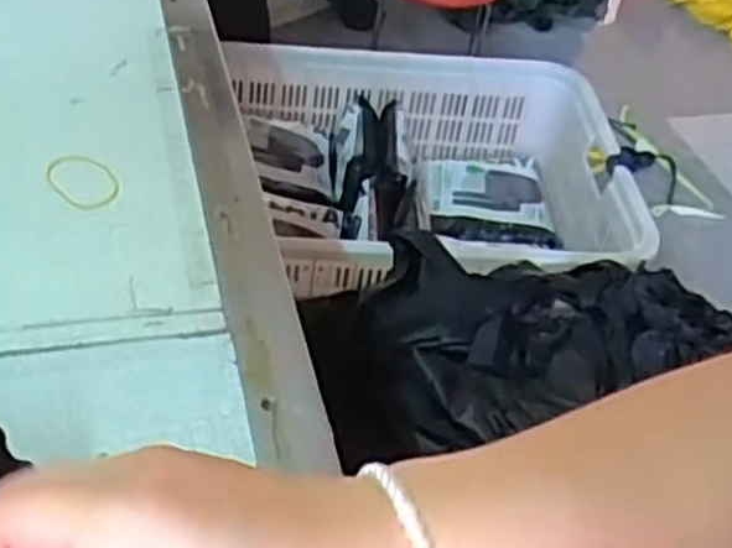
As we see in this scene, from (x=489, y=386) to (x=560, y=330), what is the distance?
5.82 inches

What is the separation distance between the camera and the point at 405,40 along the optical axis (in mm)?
2499

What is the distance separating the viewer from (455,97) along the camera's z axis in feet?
5.665

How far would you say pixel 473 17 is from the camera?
246.9 centimetres

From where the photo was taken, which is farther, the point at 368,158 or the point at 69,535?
the point at 368,158

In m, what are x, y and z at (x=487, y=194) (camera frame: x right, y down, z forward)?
(0.229, -0.152, 1.737)

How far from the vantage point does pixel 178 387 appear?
0.584 meters

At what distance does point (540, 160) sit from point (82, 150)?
124.0 cm

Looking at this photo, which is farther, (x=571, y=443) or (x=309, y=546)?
(x=571, y=443)

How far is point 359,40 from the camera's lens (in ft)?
8.335

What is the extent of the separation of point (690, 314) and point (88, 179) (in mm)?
875

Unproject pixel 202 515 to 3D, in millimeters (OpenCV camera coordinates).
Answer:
(-41, 60, 232)

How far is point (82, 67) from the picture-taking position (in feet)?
2.744

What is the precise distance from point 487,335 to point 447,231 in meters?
0.487

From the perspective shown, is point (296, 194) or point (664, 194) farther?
point (664, 194)

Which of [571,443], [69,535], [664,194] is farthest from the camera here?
[664,194]

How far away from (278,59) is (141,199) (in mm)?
1061

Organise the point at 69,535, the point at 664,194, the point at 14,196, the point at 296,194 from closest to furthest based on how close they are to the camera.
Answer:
the point at 69,535 < the point at 14,196 < the point at 296,194 < the point at 664,194

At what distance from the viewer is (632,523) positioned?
28.8 cm

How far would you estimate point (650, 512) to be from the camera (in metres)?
0.291

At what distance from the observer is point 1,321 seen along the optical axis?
0.604 metres

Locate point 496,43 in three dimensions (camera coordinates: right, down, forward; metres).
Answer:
(0.383, -0.679, 2.659)

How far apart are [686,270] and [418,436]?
1.085 meters
